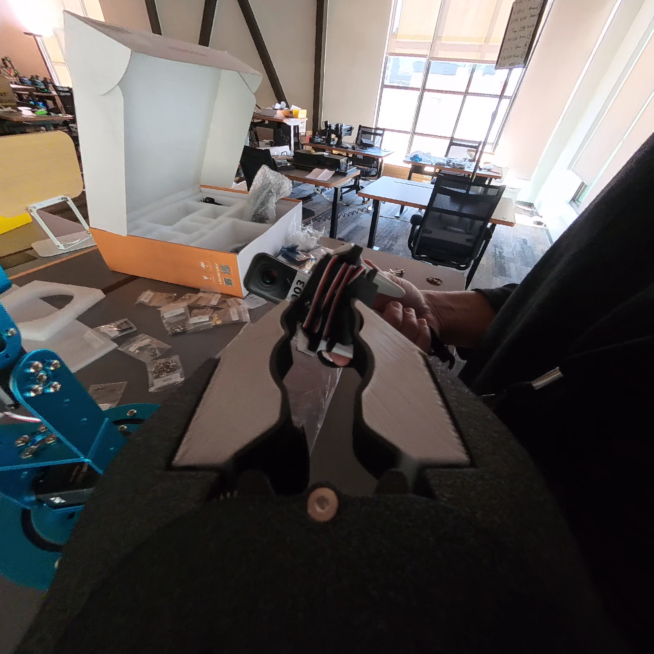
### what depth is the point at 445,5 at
About 4.096 m.

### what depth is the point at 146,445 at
About 0.066 m.

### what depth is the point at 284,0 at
About 4.650 m.

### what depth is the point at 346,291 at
About 0.150 m.

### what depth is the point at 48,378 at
About 0.124 m.

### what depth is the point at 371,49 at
About 4.636 m.

